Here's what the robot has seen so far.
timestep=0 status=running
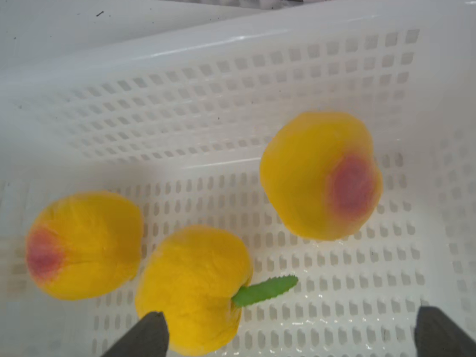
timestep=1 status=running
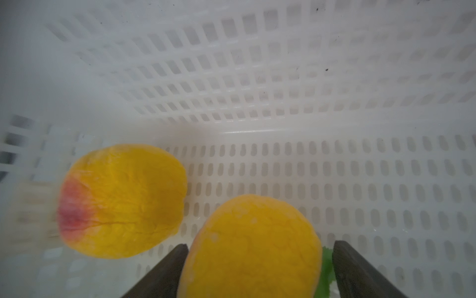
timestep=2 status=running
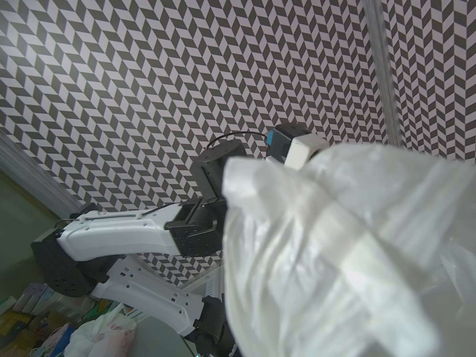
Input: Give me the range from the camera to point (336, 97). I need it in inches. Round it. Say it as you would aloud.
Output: twenty-four inches
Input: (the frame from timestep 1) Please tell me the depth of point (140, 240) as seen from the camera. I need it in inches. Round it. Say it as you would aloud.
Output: four inches
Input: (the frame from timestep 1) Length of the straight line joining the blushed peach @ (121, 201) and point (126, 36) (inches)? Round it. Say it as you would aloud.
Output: three inches
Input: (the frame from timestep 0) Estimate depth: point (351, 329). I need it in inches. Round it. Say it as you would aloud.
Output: eight inches
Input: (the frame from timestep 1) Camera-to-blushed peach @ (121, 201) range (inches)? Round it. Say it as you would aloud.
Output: four inches
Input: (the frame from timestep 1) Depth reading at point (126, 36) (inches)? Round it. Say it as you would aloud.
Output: three inches
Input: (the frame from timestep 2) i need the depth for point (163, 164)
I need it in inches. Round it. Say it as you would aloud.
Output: twenty-four inches
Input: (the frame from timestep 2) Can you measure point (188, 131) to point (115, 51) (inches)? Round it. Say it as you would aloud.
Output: nine inches
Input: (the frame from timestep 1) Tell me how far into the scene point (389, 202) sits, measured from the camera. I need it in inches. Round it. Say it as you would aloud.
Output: five inches
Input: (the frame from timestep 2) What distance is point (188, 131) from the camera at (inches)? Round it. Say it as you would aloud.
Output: twenty-three inches
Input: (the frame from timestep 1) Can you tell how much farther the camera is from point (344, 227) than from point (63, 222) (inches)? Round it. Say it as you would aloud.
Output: one inch
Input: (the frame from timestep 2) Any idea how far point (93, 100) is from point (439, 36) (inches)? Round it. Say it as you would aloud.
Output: thirty-two inches
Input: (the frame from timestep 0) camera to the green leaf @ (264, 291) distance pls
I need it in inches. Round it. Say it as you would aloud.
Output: eight inches
